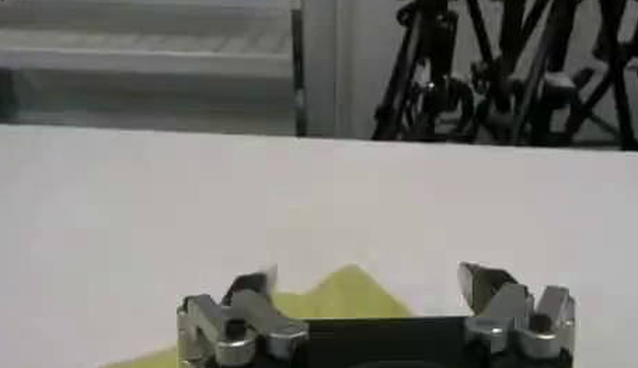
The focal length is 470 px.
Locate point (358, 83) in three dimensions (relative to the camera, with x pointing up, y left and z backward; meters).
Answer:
(0.297, -0.119, -1.374)

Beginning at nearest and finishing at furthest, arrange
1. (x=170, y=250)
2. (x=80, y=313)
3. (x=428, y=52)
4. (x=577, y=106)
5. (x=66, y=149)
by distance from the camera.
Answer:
1. (x=80, y=313)
2. (x=170, y=250)
3. (x=66, y=149)
4. (x=428, y=52)
5. (x=577, y=106)

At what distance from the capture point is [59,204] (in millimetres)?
345

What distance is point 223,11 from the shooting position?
1.160 m

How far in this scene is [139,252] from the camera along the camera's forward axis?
0.973 ft

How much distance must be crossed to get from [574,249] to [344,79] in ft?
3.756

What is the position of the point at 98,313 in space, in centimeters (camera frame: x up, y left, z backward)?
(-6.8, 11.4, -25.3)

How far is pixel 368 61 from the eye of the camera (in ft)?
4.389

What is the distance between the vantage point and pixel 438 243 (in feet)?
0.958

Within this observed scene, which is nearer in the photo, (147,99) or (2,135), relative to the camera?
(2,135)

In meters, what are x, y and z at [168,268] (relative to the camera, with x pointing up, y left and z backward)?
(-0.050, 0.087, -0.281)

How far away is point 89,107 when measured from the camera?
1331 millimetres

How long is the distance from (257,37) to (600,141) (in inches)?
34.16

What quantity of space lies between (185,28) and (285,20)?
222 mm

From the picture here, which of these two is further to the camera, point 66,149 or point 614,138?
point 614,138

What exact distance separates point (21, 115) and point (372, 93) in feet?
3.268

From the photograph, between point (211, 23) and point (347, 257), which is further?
point (211, 23)

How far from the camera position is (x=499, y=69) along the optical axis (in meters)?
0.917

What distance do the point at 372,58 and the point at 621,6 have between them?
63.7 cm

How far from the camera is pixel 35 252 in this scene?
299 millimetres

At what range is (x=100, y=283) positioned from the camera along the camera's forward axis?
274 mm

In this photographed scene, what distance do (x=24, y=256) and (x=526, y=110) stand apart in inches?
34.42

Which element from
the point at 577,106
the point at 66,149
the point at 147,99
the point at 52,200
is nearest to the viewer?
the point at 52,200
